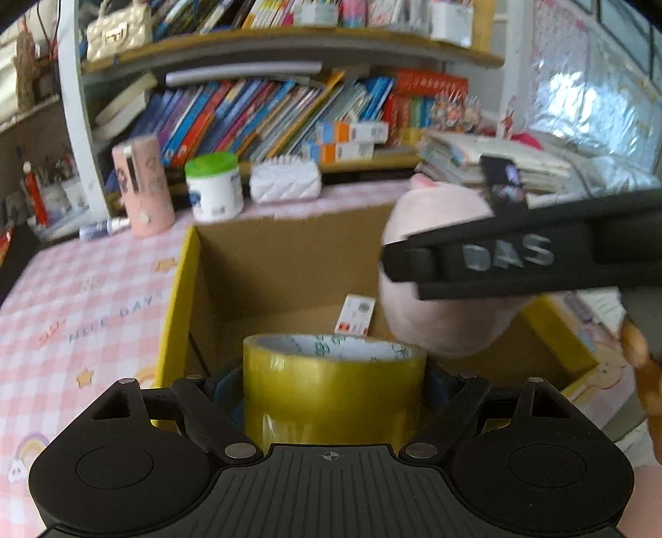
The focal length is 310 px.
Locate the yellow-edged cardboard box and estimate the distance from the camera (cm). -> column 265, row 265, 28cm
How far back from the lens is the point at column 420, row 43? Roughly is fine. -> 48cm
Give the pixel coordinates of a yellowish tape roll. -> column 333, row 380
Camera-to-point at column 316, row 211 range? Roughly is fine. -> 52cm
